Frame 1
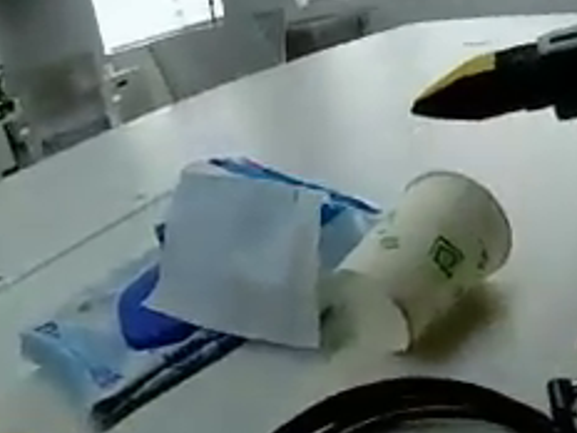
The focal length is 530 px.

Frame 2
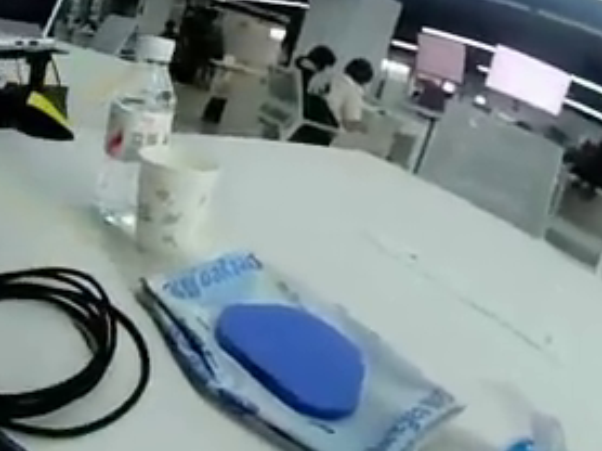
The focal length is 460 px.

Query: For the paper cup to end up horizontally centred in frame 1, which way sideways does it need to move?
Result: left
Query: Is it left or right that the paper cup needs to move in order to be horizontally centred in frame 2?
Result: right
